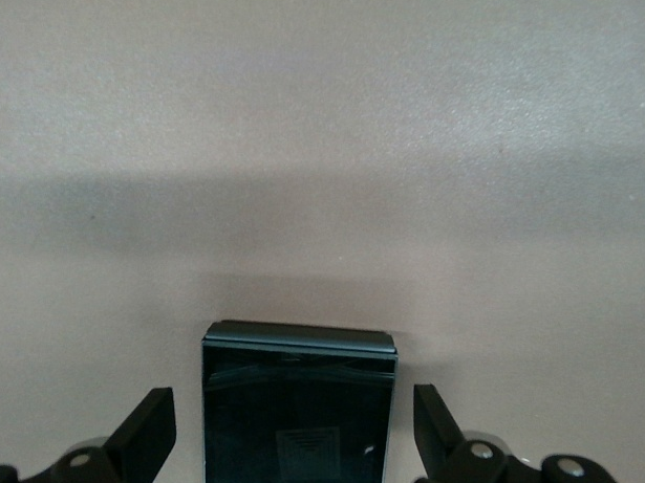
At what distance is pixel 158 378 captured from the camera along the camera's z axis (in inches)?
6.42

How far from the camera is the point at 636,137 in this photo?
0.14 m

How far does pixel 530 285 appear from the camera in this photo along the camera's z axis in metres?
0.15

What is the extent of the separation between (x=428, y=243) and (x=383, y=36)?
0.240 feet

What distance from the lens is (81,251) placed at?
155 millimetres

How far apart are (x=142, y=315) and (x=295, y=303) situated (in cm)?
6.1

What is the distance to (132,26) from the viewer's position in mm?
139

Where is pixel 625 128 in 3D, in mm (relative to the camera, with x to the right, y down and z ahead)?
(104, -39, 138)

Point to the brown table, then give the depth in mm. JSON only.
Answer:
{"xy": [320, 150], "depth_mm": 144}

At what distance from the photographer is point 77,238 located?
0.15 m

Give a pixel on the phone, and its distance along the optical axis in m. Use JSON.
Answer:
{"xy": [295, 413], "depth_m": 0.144}

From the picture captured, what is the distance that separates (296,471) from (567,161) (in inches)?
5.84

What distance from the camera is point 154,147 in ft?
0.48

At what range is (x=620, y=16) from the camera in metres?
0.13

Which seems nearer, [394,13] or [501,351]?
[394,13]

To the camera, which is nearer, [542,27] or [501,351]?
[542,27]

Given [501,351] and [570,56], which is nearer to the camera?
[570,56]

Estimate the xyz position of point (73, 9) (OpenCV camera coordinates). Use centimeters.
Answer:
(-8.5, -8.0, 13.9)

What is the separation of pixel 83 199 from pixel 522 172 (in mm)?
160
